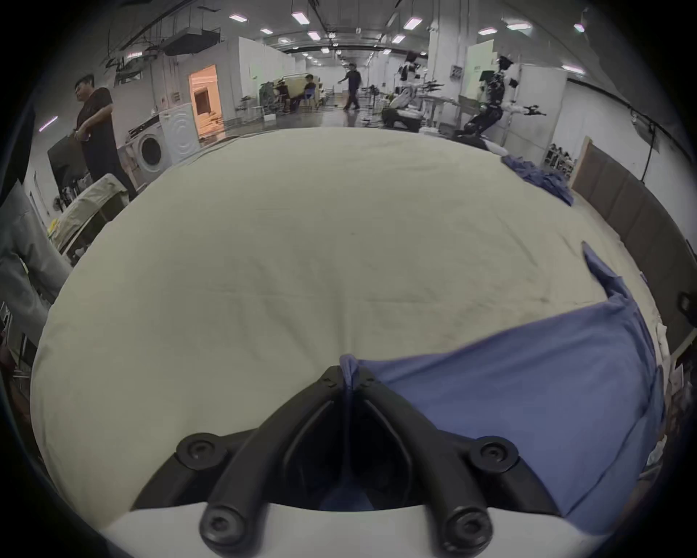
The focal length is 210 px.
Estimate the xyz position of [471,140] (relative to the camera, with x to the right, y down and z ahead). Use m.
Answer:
(1.368, -1.557, 1.692)

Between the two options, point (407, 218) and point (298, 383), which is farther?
point (407, 218)

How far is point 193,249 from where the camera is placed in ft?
0.60

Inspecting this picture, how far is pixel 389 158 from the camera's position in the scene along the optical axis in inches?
14.28

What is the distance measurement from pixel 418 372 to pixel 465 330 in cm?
4.9

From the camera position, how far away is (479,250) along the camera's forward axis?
18.7 cm

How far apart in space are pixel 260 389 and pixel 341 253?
12.3 centimetres

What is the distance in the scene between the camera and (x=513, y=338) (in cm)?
12.1

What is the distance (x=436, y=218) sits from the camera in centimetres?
22.0

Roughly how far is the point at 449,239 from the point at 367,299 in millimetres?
118

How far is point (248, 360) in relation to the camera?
0.11m

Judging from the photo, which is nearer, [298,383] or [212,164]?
[298,383]

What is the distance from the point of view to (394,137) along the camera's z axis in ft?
1.69

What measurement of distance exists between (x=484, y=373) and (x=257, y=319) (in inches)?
6.15

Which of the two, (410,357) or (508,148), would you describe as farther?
(508,148)

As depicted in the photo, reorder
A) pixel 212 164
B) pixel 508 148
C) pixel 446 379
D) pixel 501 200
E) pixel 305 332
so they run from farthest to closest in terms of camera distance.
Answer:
pixel 508 148
pixel 212 164
pixel 501 200
pixel 305 332
pixel 446 379

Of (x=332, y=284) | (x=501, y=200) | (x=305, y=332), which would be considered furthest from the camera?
(x=501, y=200)

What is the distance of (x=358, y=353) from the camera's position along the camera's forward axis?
0.12 metres

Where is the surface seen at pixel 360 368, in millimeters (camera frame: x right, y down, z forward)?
(6, 47, 104)

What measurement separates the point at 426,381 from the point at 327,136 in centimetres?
61.9

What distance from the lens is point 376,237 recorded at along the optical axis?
0.19m

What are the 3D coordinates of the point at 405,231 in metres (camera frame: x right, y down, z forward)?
(0.057, -0.049, 0.200)

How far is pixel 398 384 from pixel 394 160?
1.278 feet
